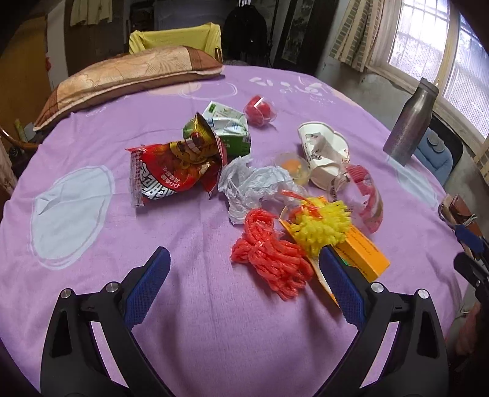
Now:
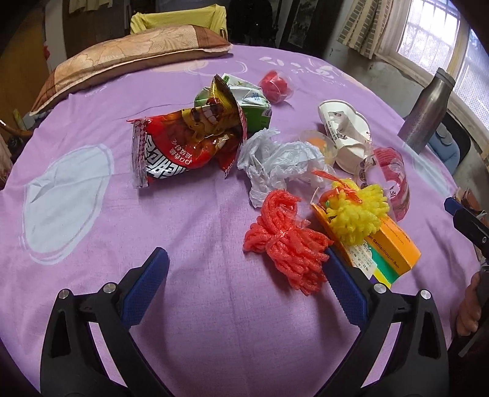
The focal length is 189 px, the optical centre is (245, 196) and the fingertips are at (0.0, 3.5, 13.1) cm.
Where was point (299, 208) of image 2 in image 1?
[275, 222]
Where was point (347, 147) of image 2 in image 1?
[321, 167]
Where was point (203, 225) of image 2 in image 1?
[188, 238]
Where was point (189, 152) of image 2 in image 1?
[177, 177]
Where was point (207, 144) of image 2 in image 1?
[192, 171]
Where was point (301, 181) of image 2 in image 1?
[277, 200]
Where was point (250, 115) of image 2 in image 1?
[232, 142]
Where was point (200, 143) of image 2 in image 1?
[186, 170]
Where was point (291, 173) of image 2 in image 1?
[263, 194]
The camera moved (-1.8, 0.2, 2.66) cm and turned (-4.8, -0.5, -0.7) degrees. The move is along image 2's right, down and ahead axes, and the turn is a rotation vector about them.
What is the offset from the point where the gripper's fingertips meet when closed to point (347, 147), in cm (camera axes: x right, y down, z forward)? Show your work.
Same point in image 1: (321, 167)
Lens distortion: too large to triangulate
Estimated depth ≈ 17.4 cm
Right of the camera ≈ 10.9 cm
Down from the camera ≈ -5.2 cm
Offset = (right, down, depth) − fingertips = (10.9, -5.2, 17.4) − (0.0, 3.5, 13.1) = (10.9, -8.7, 4.3) cm
If I closed now, would that point be between the fingertips? no
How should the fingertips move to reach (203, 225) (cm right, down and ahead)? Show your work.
Same point in image 1: (188, 238)
Lens distortion: too large to triangulate
Estimated depth ≈ 14.0 cm
Right of the camera = (x − centre x) × depth / focal length = (203 − 245) × 14.0 / 189 = -3.1 cm
Down from the camera = (y − centre y) × depth / focal length = (225 − 196) × 14.0 / 189 = 2.1 cm
Offset = (right, down, depth) − fingertips = (-3.1, 2.1, 14.0) − (0.0, 3.5, 13.1) = (-3.1, -1.4, 0.9) cm
If I closed now, would that point be between the fingertips? maybe
